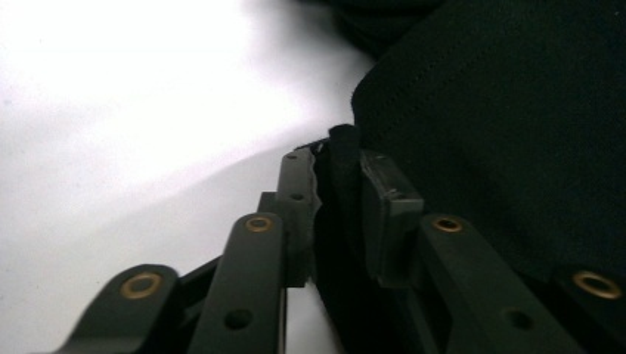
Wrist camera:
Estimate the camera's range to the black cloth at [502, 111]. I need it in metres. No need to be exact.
0.11 m
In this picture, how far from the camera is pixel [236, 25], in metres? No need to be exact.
0.12 m
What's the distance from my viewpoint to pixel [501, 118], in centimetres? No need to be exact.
11 cm
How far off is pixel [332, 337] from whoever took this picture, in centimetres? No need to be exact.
11 cm
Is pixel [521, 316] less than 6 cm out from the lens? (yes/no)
Yes
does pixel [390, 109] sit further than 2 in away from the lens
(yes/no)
Yes
